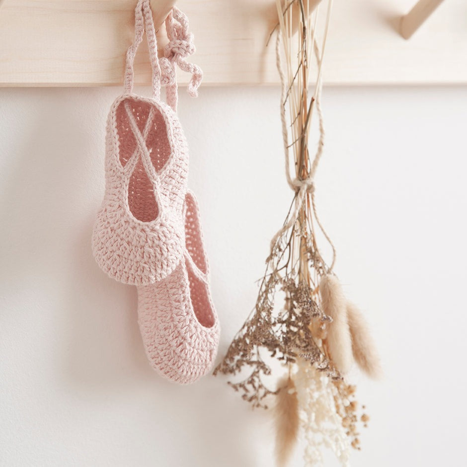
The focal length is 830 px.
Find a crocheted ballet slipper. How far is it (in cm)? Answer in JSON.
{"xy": [181, 312], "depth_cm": 47.1}
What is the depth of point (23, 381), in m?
0.489
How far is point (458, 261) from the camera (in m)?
0.574
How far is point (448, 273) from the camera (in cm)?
57.2
